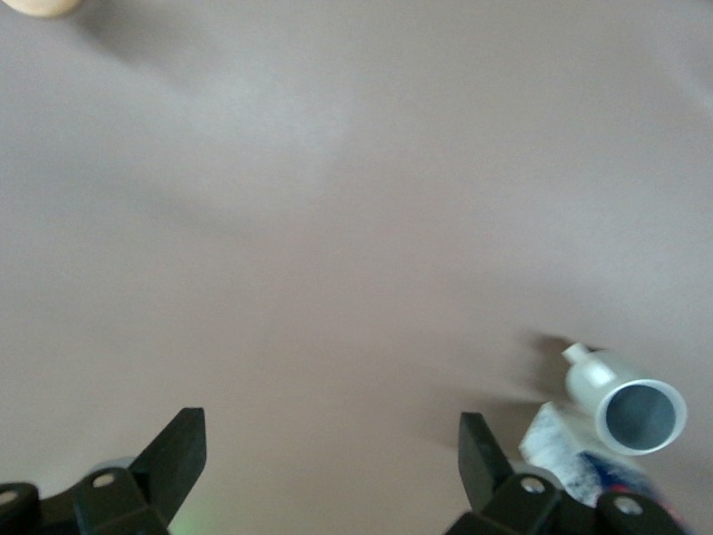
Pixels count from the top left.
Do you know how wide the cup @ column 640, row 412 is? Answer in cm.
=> 8.0
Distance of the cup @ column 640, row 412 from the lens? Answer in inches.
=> 19.6
